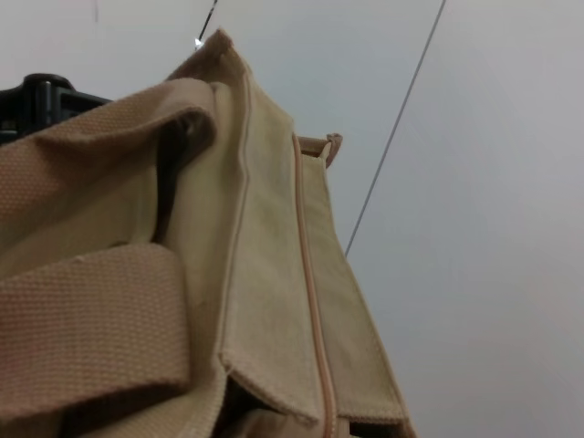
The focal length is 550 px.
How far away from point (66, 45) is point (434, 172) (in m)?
0.500

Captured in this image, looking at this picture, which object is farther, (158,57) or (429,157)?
(158,57)

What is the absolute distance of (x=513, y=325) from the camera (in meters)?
0.547

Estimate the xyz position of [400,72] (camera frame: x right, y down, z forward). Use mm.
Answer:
(125, -181, 679)

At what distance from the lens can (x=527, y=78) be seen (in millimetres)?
607

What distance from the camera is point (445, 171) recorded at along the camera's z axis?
2.030 ft

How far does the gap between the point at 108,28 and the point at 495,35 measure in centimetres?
50.5

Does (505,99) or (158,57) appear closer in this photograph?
(505,99)

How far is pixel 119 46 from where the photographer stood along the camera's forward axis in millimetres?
779

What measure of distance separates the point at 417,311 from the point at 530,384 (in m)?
0.126

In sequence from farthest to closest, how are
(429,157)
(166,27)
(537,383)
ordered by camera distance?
(166,27) → (429,157) → (537,383)

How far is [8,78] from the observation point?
2.260 feet

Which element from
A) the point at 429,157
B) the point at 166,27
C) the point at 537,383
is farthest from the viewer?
the point at 166,27

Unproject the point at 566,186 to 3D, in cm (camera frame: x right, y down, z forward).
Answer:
(26.8, -3.4, 55.7)

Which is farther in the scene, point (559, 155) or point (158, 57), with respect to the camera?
point (158, 57)

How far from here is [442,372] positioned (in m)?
0.564

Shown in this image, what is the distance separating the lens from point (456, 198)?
1.982 ft

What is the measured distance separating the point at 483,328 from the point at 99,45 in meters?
0.607

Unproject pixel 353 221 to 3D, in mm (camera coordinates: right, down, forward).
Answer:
(65, 1, 649)

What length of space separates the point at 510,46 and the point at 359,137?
196 millimetres

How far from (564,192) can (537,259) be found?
7.2cm

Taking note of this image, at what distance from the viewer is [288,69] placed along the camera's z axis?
76.4 centimetres

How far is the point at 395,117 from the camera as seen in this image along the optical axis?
2.179ft
